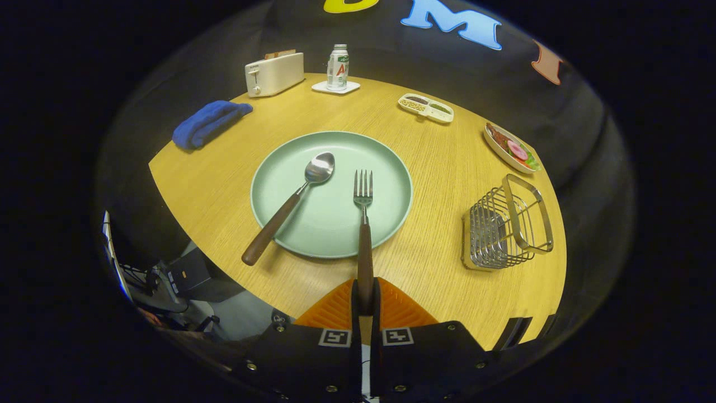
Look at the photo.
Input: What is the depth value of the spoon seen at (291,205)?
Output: about 20.2 centimeters
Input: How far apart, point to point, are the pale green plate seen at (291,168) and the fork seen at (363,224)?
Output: about 15.4 centimeters
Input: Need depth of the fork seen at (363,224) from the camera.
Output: about 20.1 centimeters
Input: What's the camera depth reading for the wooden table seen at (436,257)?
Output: about 21.0 centimeters
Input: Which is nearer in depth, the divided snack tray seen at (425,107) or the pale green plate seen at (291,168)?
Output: the pale green plate
